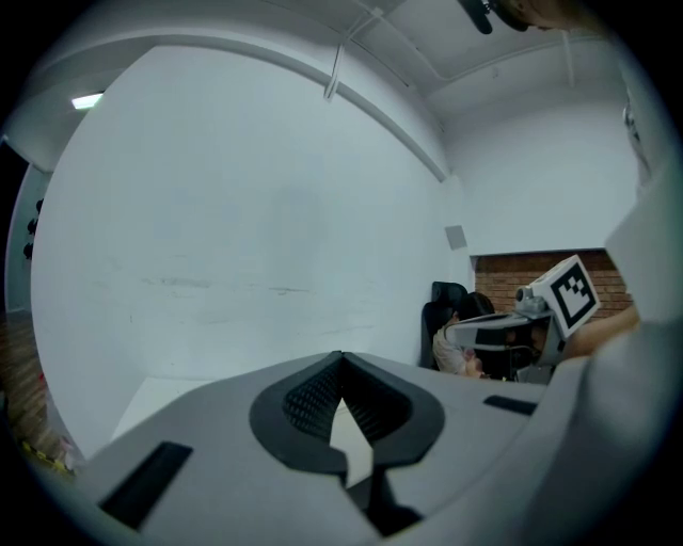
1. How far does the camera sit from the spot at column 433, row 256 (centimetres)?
108.8 centimetres.
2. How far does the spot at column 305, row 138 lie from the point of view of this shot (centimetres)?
53.1 centimetres.
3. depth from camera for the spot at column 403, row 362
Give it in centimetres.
87.4 centimetres.
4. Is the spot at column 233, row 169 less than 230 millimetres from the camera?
No.
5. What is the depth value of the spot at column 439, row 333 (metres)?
0.848 metres.
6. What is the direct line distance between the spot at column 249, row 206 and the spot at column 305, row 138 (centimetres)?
38.4 centimetres.
